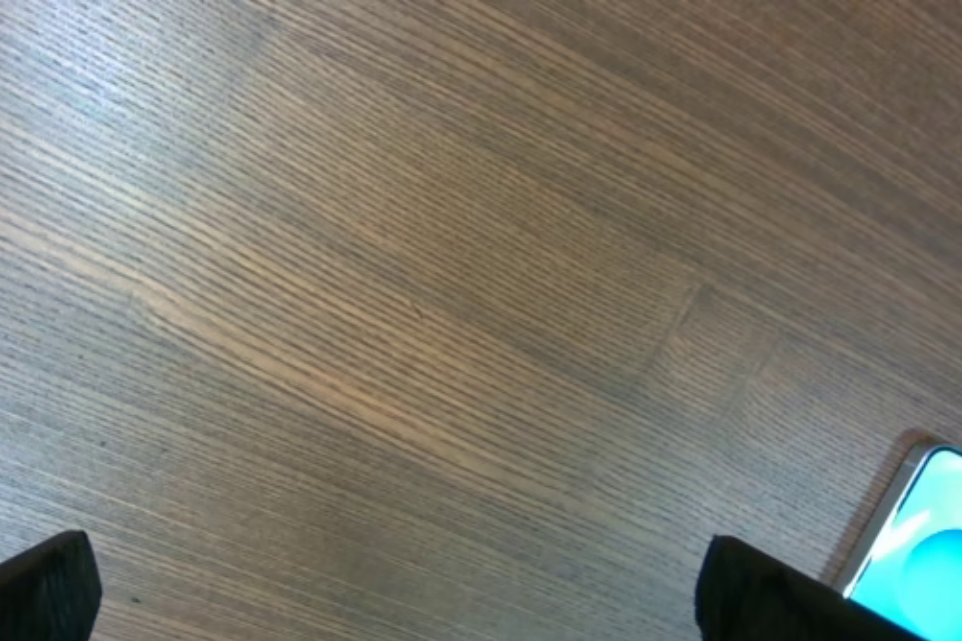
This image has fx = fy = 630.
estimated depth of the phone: 0.24 metres
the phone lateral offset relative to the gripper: 0.20 metres right
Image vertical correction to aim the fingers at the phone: down
